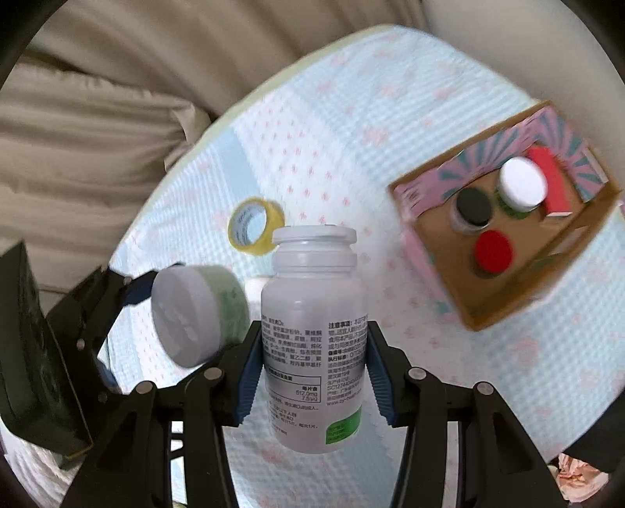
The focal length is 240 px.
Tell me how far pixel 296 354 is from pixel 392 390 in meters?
0.040

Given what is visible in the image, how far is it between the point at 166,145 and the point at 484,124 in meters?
0.847

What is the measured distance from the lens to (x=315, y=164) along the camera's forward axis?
1.287 feet

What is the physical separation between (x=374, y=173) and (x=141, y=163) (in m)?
0.747

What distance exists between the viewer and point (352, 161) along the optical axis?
362 millimetres

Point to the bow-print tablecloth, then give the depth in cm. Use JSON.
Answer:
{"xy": [332, 129], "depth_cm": 39.2}

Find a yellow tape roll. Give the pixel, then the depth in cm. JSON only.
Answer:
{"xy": [254, 227], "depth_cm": 42.1}

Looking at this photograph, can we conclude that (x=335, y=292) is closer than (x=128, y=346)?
Yes

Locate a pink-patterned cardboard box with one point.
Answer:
(520, 281)

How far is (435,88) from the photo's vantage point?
1.021ft

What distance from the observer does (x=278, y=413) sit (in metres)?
0.098

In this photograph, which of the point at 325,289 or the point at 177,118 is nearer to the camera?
the point at 325,289

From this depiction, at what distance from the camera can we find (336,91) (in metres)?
0.406

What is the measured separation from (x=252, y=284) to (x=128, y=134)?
0.619 m

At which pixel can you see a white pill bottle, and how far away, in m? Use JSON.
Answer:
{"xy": [313, 332], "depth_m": 0.089}

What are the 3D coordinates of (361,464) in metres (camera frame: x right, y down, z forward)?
(0.073, 0.291, 0.254)

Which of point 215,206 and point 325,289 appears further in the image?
point 215,206

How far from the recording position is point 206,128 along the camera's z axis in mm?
605

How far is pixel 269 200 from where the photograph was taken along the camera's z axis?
42.1 centimetres

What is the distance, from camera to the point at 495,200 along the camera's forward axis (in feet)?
0.809

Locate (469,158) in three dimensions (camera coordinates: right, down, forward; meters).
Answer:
(0.185, -0.125, 0.216)
